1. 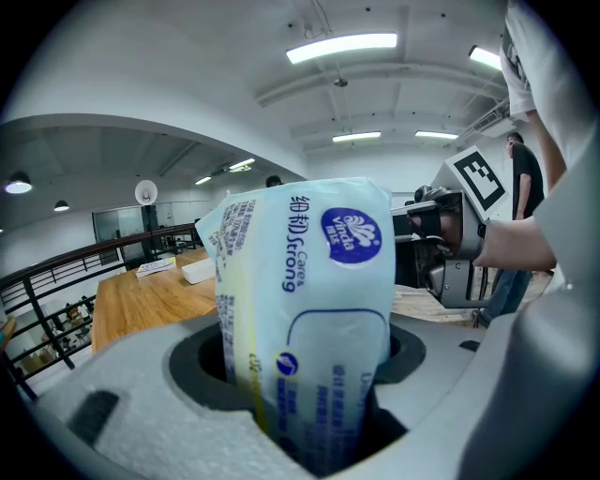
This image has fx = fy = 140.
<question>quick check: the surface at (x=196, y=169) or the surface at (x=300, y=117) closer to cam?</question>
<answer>The surface at (x=300, y=117)</answer>
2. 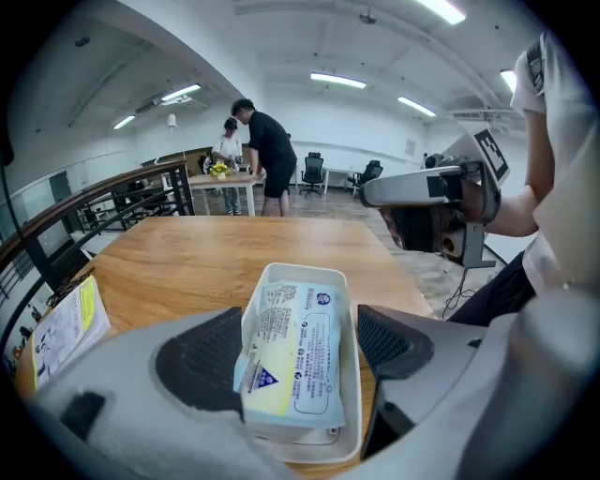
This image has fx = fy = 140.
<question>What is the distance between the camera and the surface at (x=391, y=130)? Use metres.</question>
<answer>3.51m</answer>
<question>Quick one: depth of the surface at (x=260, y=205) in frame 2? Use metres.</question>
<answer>2.88m</answer>
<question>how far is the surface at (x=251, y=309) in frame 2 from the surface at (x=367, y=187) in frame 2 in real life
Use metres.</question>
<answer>0.19m</answer>
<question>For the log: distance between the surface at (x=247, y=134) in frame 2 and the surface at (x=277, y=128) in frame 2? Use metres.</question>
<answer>3.42m</answer>
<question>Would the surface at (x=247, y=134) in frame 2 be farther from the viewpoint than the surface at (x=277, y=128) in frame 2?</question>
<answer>Yes</answer>
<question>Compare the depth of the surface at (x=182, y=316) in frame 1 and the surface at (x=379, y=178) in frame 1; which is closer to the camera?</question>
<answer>The surface at (x=182, y=316) in frame 1</answer>
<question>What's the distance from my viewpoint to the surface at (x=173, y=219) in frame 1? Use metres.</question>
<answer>4.95m</answer>
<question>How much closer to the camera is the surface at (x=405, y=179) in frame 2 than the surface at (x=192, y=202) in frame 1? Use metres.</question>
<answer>5.63m</answer>
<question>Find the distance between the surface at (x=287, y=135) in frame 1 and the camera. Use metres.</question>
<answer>3.39m</answer>
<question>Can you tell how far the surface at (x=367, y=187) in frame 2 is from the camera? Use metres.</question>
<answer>0.12m</answer>
